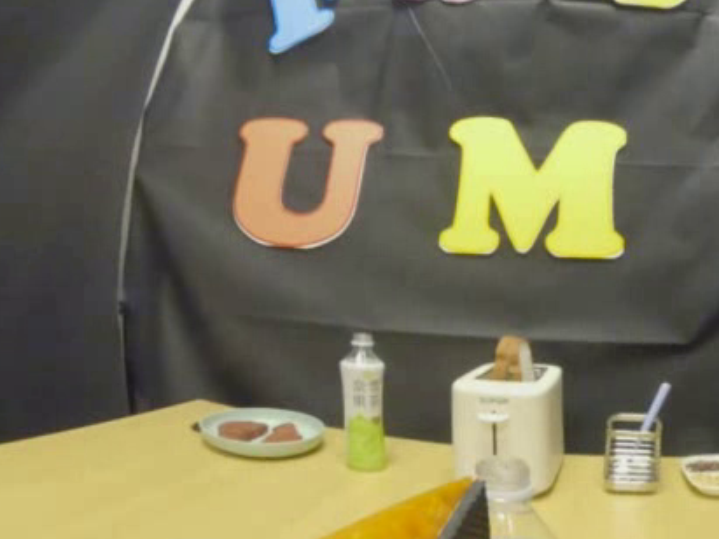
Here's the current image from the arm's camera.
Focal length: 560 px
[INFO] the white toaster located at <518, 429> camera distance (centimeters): 66
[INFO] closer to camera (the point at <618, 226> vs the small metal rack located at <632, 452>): small metal rack located at <632, 452>
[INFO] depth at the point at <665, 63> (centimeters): 88
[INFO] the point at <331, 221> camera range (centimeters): 110
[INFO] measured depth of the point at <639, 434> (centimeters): 65
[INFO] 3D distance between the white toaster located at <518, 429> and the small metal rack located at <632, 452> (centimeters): 16
